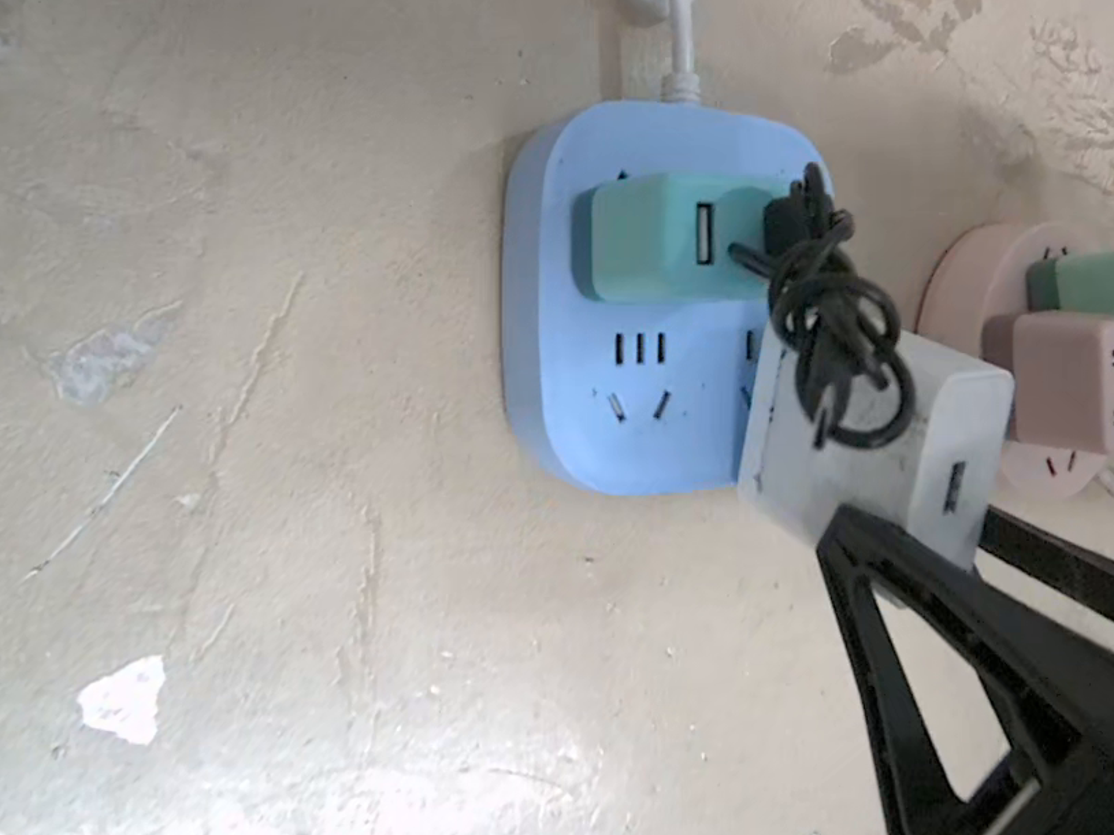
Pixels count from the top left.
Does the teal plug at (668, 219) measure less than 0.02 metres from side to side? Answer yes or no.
No

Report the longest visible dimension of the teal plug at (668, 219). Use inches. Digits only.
1.7

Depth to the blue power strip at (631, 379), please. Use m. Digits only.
0.254

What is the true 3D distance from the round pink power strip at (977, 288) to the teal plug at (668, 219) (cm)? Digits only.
17.2

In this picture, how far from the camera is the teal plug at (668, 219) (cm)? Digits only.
22.8

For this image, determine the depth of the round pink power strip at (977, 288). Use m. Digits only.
0.355

